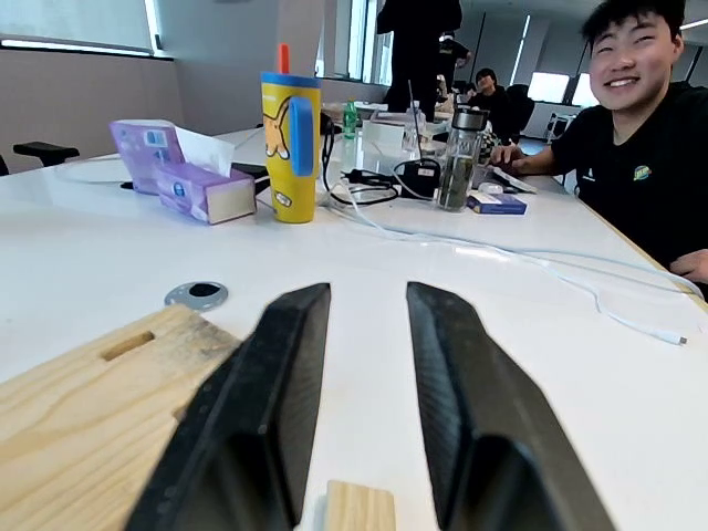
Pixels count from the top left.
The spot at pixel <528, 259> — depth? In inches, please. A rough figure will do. 20 inches
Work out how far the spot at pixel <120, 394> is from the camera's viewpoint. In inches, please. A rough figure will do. 8 inches
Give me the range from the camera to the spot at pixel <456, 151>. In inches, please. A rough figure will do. 25 inches
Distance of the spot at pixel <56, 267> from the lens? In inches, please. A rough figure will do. 14 inches
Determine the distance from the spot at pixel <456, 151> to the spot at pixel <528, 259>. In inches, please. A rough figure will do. 10 inches
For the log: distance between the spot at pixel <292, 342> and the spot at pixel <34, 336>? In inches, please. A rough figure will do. 13 inches
